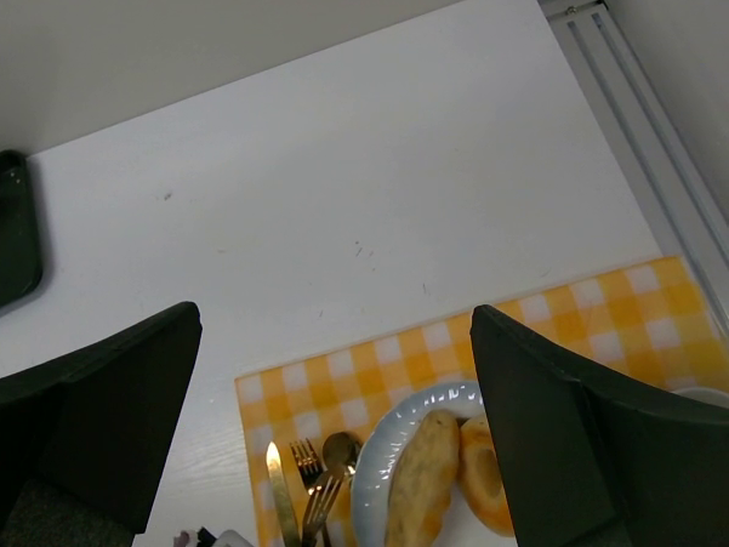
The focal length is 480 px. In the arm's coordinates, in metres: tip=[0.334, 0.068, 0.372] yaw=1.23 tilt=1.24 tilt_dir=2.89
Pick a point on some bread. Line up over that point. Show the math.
Bread: at (428, 463)
Where the gripper would land: (434, 390)
Offset right in the image ≈ -0.006 m
Offset up in the image ≈ -0.061 m
Image right, in the arm's axes = (cos(yaw), sin(yaw)) = (cos(1.23), sin(1.23)) = (0.334, 0.942)
Image up, in the arm's axes = (-sin(yaw), cos(yaw)) = (-0.942, 0.334)
Move = offset right × image right + offset up × image up = -0.006 × (0.334, 0.942) + (-0.061) × (-0.942, 0.334) = (0.055, -0.026) m
Target = tip + move = (0.334, 0.068) + (0.055, -0.026) = (0.389, 0.042) m
Length of the move = √(0.055² + (-0.026)²) = 0.061 m
Lined up before moving (within 0.02 m)? 0.061 ≥ 0.02, so no
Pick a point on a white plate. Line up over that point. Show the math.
White plate: at (457, 397)
Where the gripper would land: (434, 390)
Offset right in the image ≈ 0.019 m
Offset up in the image ≈ -0.007 m
Image right, in the arm's axes = (cos(yaw), sin(yaw)) = (cos(1.23), sin(1.23)) = (0.334, 0.942)
Image up, in the arm's axes = (-sin(yaw), cos(yaw)) = (-0.942, 0.334)
Move = offset right × image right + offset up × image up = 0.019 × (0.334, 0.942) + (-0.007) × (-0.942, 0.334) = (0.013, 0.016) m
Target = tip + move = (0.334, 0.068) + (0.013, 0.016) = (0.347, 0.084) m
Length of the move = √(0.013² + 0.016²) = 0.021 m
Lined up before moving (within 0.02 m)? 0.021 ≥ 0.02, so no
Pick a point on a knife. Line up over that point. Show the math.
Knife: at (285, 512)
Where the gripper would land: (434, 390)
Offset right in the image ≈ -0.153 m
Offset up in the image ≈ -0.112 m
Image right, in the arm's axes = (cos(yaw), sin(yaw)) = (cos(1.23), sin(1.23)) = (0.334, 0.942)
Image up, in the arm's axes = (-sin(yaw), cos(yaw)) = (-0.942, 0.334)
Move = offset right × image right + offset up × image up = -0.153 × (0.334, 0.942) + (-0.112) × (-0.942, 0.334) = (0.054, -0.182) m
Target = tip + move = (0.334, 0.068) + (0.054, -0.182) = (0.388, -0.114) m
Length of the move = √(0.054² + (-0.182)²) = 0.190 m
Lined up before moving (within 0.02 m)? 0.190 ≥ 0.02, so no
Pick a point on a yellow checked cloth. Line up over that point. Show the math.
Yellow checked cloth: at (638, 318)
Where the gripper would land: (434, 390)
Offset right in the image ≈ 0.187 m
Offset up in the image ≈ 0.062 m
Image right, in the arm's axes = (cos(yaw), sin(yaw)) = (cos(1.23), sin(1.23)) = (0.334, 0.942)
Image up, in the arm's axes = (-sin(yaw), cos(yaw)) = (-0.942, 0.334)
Move = offset right × image right + offset up × image up = 0.187 × (0.334, 0.942) + 0.062 × (-0.942, 0.334) = (0.004, 0.197) m
Target = tip + move = (0.334, 0.068) + (0.004, 0.197) = (0.338, 0.265) m
Length of the move = √(0.004² + 0.197²) = 0.197 m
Lined up before moving (within 0.02 m)? 0.197 ≥ 0.02, so no
